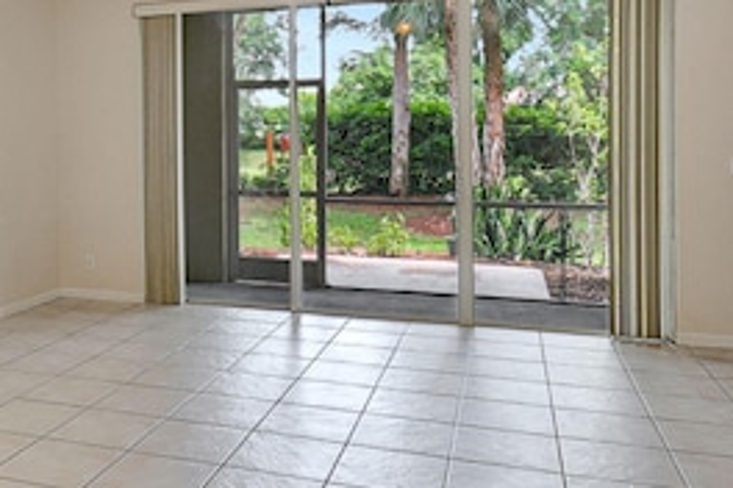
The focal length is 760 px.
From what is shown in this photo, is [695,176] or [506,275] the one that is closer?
[695,176]

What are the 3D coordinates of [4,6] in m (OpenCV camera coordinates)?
(-2.87, -1.89, 5.47)

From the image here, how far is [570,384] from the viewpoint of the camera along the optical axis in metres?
4.77

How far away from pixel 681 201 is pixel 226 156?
12.3 feet

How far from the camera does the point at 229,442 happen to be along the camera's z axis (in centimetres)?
357

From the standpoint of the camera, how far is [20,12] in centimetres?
570

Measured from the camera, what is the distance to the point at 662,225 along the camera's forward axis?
18.9ft

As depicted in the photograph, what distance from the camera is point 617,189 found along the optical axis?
5799 mm

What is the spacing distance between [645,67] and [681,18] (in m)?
0.37

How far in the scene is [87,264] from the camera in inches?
255

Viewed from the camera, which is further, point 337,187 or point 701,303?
point 337,187

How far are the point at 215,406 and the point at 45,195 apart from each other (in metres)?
3.19

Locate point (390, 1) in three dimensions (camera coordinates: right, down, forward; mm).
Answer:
(137, -1944, 6145)

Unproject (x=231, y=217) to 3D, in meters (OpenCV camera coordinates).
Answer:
(-1.36, -0.27, 7.35)

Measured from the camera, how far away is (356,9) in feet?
20.9

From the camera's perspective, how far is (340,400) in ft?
14.0

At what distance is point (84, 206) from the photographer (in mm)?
6396

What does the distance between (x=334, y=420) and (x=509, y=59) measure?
11.2 feet

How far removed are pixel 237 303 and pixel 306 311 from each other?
665mm

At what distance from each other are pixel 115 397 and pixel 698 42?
14.3ft

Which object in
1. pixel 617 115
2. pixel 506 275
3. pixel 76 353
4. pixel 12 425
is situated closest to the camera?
pixel 12 425

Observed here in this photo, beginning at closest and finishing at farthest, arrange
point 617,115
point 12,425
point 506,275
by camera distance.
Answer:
point 12,425 → point 617,115 → point 506,275
